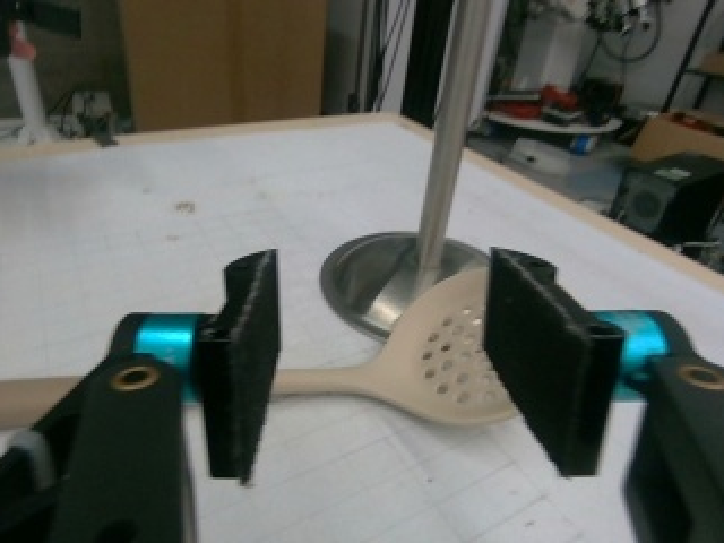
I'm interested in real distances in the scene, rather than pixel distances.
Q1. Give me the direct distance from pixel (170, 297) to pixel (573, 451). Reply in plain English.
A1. Roughly 0.29 m in a straight line.

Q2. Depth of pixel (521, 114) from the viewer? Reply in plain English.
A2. Estimated at 2.83 m.

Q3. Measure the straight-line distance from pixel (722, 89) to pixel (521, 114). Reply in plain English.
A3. ~1.09 m

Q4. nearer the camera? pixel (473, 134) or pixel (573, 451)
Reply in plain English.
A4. Pixel (573, 451), I think.

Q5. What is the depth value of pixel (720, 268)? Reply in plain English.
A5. 1.53 m.

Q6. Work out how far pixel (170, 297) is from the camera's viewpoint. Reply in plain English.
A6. Roughly 0.32 m from the viewpoint.

